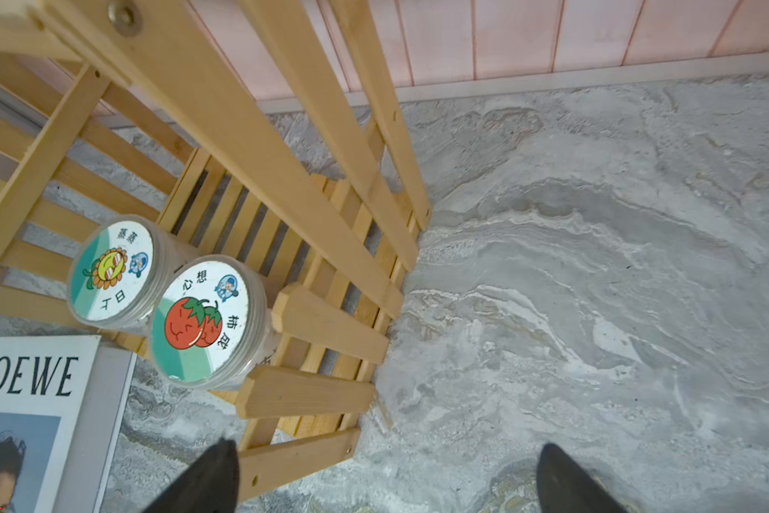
- Horizontally speaking, is the tomato jar at pixel [213, 334] right of the tool tip?
- nope
- What distance separates the tomato jar at pixel [213, 334] from the camera?
- 23.7 cm
